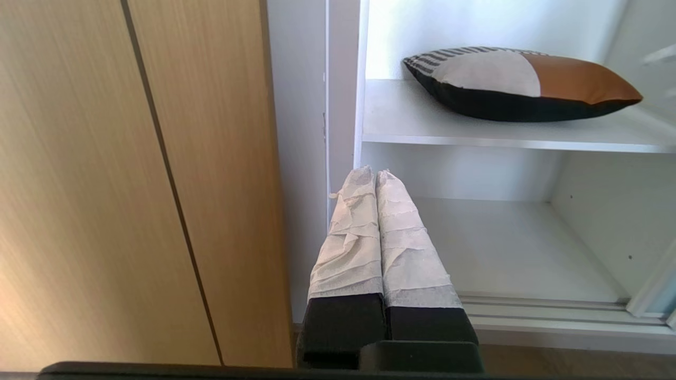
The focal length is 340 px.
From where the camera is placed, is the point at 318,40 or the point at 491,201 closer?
the point at 318,40

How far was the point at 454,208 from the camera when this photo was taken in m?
1.217

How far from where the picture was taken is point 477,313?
34.41 inches

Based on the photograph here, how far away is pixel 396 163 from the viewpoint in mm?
1183

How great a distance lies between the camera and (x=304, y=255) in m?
0.790

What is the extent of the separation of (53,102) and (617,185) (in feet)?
4.256

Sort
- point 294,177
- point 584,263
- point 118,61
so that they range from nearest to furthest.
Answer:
1. point 118,61
2. point 294,177
3. point 584,263

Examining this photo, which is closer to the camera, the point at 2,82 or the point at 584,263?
the point at 2,82

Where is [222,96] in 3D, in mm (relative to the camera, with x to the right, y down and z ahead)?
(-183, -154, 530)

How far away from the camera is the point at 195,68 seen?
0.513 meters

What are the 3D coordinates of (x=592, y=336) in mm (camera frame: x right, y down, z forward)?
(665, 374, 894)

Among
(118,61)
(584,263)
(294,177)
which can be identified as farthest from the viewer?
(584,263)

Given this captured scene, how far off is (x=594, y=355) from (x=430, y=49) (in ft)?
3.163

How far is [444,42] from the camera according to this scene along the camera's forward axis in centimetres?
100.9

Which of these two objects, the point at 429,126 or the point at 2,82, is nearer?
the point at 2,82

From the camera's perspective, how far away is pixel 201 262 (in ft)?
2.278

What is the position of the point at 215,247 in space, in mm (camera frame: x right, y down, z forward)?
(-246, 103, 674)

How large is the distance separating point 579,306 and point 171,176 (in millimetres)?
1032

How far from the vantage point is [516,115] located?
72.4 cm

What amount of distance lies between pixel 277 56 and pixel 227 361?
69.4cm

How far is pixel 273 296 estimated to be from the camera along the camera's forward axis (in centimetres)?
72.7

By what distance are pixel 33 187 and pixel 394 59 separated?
929 millimetres

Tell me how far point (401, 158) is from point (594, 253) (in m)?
0.649
